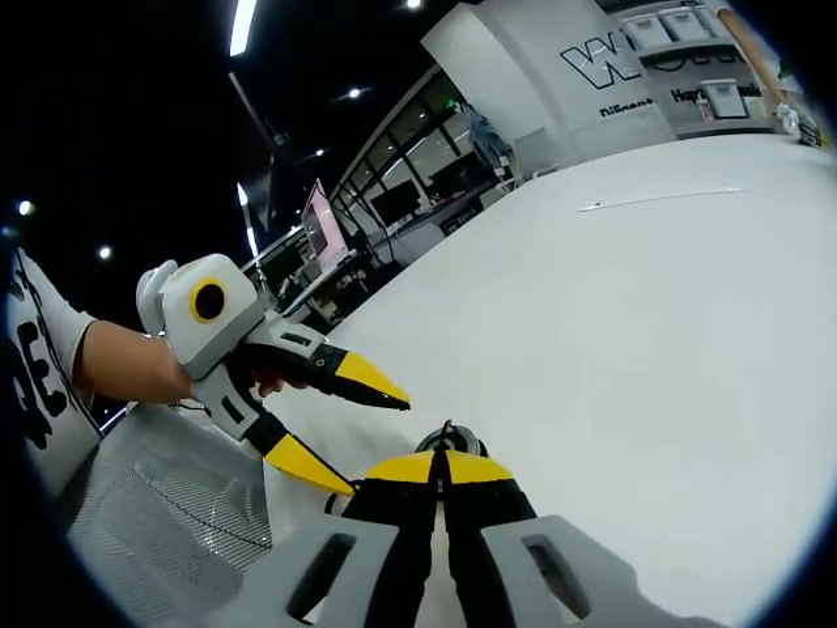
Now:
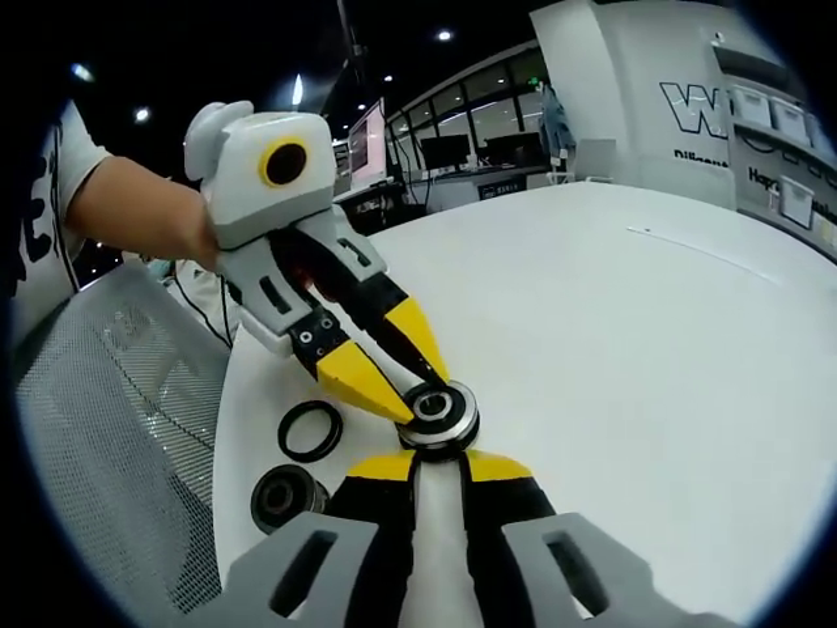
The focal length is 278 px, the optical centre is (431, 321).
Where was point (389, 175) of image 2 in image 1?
[350, 249]
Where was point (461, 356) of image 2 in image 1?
[459, 401]
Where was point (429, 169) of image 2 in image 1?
[389, 225]
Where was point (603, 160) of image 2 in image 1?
[541, 151]
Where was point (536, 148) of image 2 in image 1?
[478, 166]
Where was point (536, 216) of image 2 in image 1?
[495, 237]
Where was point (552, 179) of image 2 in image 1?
[503, 189]
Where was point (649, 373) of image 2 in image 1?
[633, 348]
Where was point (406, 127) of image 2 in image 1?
[353, 192]
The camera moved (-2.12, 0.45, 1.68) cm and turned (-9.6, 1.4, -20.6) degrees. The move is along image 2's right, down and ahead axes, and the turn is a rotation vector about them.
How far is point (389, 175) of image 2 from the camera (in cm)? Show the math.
Same point in image 1: (350, 249)
Lens distortion: too large to triangulate
Estimated depth ≈ 64.4 cm
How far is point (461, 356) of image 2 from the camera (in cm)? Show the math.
Same point in image 1: (459, 401)
Lens distortion: small
With the camera's turn undone = (459, 401) rotated by (9.6, -1.4, 20.6) degrees = (431, 357)
Parallax in x = 431 - 461 = -30 px
Pixels from centre = 431 - 431 = 0 px
Depth = (focal length × move right - pixels from centre × move ahead) / parallax = (278 × (-2.12) - 0 × 1.68) / (-30) = (-589.36 - 0) / (-30) = -589.36 / (-30) = 19.6 cm
